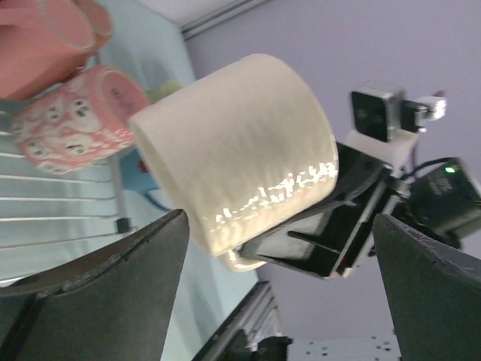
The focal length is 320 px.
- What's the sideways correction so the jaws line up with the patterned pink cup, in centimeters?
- left by 21 cm
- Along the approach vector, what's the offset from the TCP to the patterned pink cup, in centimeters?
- 16 cm
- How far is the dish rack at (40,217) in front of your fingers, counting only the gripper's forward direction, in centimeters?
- 13 cm
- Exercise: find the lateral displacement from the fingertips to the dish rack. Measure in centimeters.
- left by 29 cm
